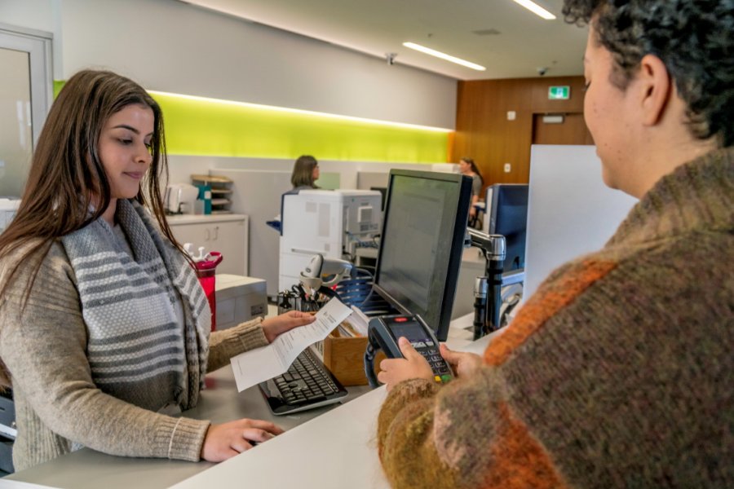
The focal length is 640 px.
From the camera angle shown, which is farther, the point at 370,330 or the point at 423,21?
the point at 423,21

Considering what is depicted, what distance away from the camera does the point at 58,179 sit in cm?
130

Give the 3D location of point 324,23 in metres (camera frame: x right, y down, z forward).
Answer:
(-0.40, -2.13, 6.12)

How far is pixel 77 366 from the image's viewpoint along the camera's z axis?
118 cm

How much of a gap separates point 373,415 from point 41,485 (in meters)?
0.58

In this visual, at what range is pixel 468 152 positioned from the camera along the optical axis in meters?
10.1

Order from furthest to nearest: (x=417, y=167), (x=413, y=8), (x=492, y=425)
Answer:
(x=417, y=167) > (x=413, y=8) > (x=492, y=425)

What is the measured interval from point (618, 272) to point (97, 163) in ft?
3.72

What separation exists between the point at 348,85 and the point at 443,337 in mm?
6555

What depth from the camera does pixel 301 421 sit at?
1311 mm

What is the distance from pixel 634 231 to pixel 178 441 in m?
0.89

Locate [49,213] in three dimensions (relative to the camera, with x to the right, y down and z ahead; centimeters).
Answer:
(-64, -6, 129)

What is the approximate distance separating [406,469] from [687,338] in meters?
0.33

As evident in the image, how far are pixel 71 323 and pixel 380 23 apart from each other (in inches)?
210

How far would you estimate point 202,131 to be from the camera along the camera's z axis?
244 inches

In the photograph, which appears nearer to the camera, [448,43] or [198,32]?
[198,32]

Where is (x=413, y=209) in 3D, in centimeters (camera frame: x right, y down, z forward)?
(12, -9, 158)

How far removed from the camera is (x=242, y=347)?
65.6 inches

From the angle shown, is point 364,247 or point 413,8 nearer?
point 364,247

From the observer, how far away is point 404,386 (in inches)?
34.0

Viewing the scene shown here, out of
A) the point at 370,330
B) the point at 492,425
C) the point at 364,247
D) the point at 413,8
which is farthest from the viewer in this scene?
the point at 413,8

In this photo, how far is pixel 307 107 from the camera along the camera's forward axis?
6961 millimetres

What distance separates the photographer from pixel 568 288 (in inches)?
21.4
